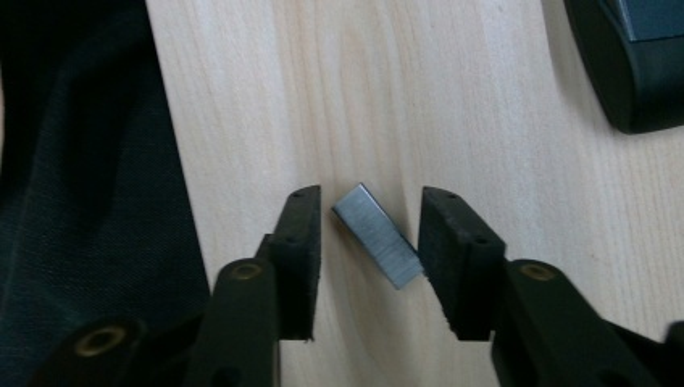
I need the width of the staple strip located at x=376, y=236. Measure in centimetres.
1.2 centimetres

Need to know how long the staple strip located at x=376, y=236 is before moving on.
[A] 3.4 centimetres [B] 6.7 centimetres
A

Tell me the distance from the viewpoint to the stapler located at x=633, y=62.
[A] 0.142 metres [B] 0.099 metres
B

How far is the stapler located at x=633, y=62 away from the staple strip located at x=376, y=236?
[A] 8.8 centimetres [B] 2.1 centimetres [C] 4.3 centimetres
A

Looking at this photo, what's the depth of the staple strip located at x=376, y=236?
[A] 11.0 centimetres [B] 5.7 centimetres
A

